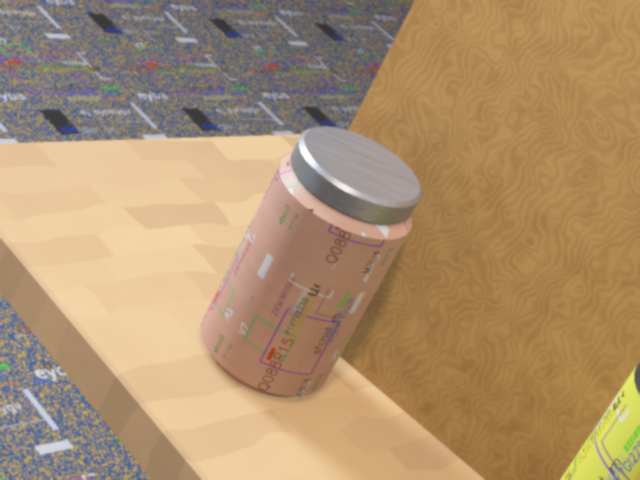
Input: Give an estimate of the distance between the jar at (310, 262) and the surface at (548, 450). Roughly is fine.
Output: 168 millimeters
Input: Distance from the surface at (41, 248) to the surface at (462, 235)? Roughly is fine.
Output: 230 millimeters
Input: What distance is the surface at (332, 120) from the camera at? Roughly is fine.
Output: 3291 millimeters
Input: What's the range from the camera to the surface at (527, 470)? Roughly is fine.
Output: 869 millimeters
